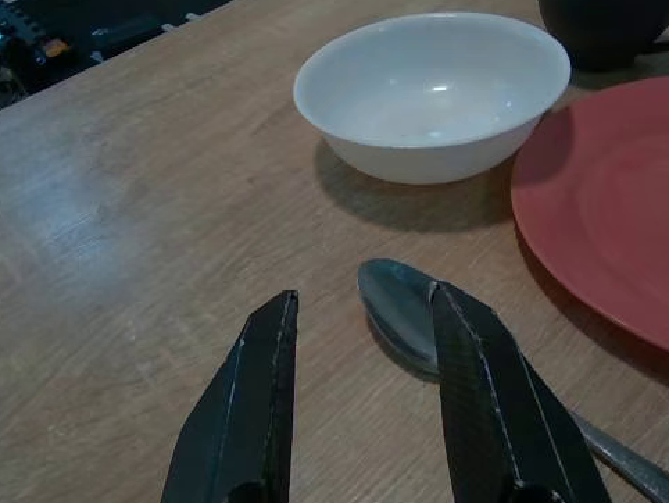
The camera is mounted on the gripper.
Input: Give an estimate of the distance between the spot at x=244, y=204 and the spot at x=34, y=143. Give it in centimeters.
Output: around 21.0 centimeters
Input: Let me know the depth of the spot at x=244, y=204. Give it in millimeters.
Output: around 347 millimeters
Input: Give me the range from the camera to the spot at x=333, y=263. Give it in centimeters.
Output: around 30.2 centimeters
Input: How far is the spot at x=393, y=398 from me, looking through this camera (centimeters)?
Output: around 23.9 centimeters
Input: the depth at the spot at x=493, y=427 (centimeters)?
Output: around 7.4 centimeters
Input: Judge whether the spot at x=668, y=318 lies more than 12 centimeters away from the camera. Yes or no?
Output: yes
